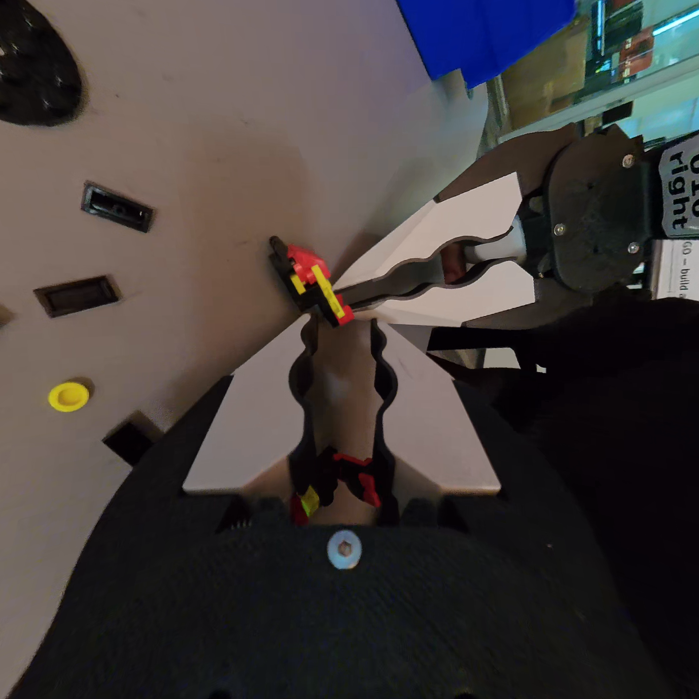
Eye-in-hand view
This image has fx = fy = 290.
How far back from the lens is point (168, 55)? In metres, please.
About 0.101 metres.
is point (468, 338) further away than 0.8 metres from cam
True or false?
false
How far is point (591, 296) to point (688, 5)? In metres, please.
It's about 6.195 metres.
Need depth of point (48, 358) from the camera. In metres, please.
0.079 metres or so.
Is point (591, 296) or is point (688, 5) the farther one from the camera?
That's point (688, 5).
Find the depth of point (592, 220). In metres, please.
It's 0.142 metres away.
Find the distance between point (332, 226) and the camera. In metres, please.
Looks like 0.165 metres.
